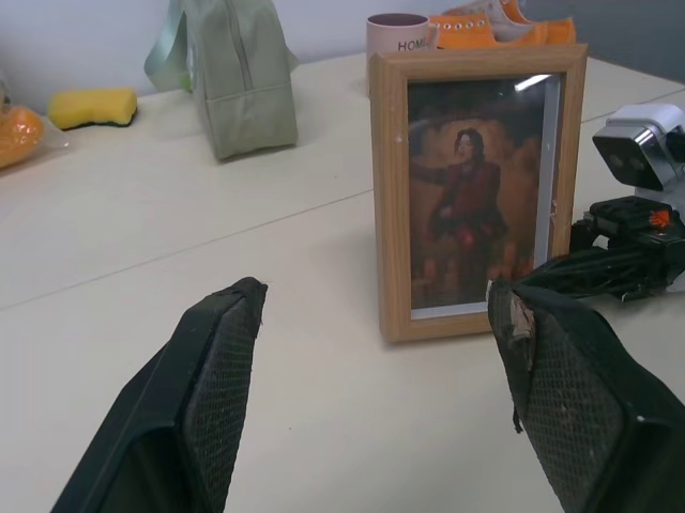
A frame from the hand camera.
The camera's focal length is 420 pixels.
Distance of the surface at 228,451 relative to the surface at 280,243? Tell me briefly.
27.5 cm or so.
Please report the distance between the lens and the surface at 550,206. Tell me briefly.
24.2 cm or so.
camera to the surface at 280,243 distance pls
Answer in a sentence.
It's 34.6 cm away.
Is it the surface at 228,451 or the surface at 42,302 that's farther from the camera? Answer in a sentence.
The surface at 42,302 is deeper.
In the actual world, the surface at 550,206 is how far from the surface at 387,338? Tell me briefly.
Best guess: 12.2 cm.
